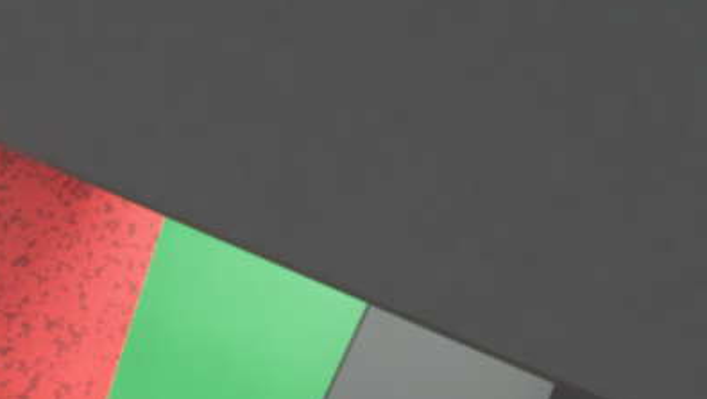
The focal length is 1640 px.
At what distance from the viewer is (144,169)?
0.51 meters

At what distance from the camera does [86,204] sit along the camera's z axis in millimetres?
690

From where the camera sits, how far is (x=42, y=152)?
551mm

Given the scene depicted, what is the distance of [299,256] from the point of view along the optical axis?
52.8cm

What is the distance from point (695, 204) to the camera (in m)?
0.35

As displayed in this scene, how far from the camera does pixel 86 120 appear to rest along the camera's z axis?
49.3 cm

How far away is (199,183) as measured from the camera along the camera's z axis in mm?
501

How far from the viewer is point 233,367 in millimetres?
664
